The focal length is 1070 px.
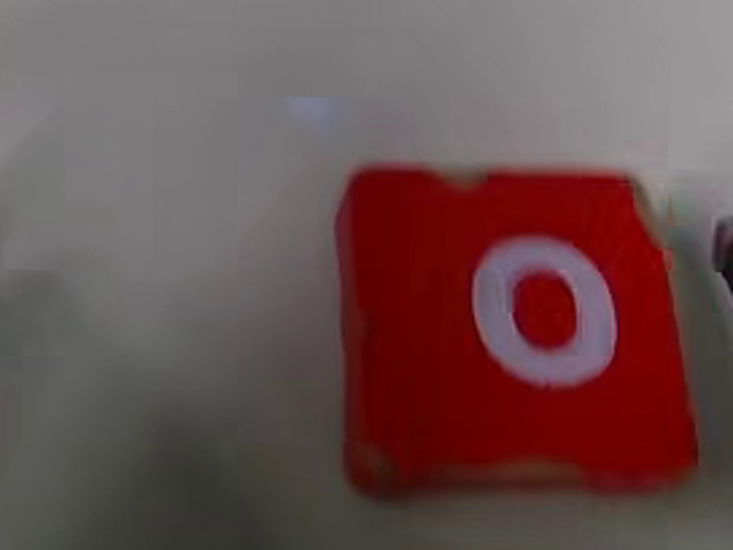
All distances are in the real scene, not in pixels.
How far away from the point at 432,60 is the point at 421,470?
4.8 cm

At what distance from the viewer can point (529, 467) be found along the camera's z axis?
0.097 m

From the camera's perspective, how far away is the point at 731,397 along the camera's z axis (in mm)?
108

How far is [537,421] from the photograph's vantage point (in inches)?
3.86

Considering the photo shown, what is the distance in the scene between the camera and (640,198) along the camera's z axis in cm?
11.1

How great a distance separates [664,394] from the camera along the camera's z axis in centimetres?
10.2

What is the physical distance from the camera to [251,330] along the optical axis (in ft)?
0.340

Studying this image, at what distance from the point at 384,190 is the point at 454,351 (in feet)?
0.059

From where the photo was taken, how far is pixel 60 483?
0.312ft

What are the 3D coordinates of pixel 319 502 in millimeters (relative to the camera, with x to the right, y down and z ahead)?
(-5, 21, 98)

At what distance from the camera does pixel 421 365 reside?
99mm

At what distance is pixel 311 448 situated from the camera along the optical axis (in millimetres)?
100

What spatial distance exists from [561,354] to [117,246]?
0.044 metres

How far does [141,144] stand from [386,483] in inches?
1.72

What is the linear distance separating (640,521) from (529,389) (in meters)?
0.016

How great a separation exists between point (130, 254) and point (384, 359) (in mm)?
28

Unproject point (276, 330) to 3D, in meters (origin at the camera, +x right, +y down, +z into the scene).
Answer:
(-0.009, 0.005, 0.104)

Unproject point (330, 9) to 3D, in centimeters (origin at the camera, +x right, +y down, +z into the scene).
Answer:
(-0.4, -3.1, 12.1)
